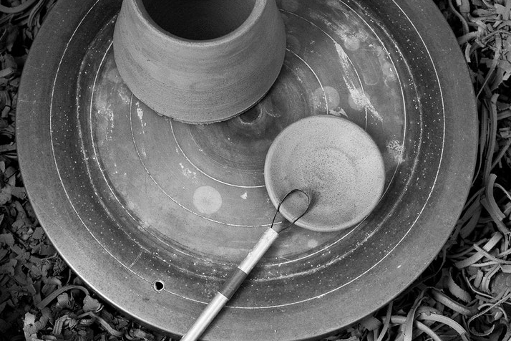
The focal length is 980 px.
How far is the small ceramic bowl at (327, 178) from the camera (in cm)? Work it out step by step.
Edge pixels: (263, 173), (385, 173)
Real span ≈ 7.7 cm
Span in the image = 385 − 263 = 122 px
Distance = focal length × real span ÷ span in the image = 980 × 7.7 ÷ 122 = 61.9 cm
